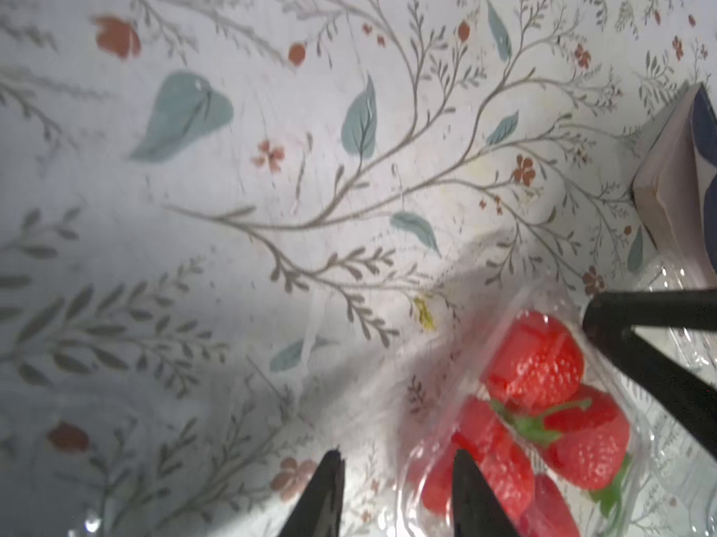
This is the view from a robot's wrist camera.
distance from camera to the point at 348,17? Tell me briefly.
The distance between the lens and the point at 348,17 is 13.7cm.
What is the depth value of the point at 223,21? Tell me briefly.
The estimated depth of the point at 223,21 from the camera is 12.0cm.
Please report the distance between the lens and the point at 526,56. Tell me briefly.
The point at 526,56 sits 17.7cm from the camera.
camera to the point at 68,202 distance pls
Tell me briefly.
The distance from the camera to the point at 68,202 is 10.2cm.
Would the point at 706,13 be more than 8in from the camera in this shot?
Yes.
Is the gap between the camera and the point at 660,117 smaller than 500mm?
Yes.
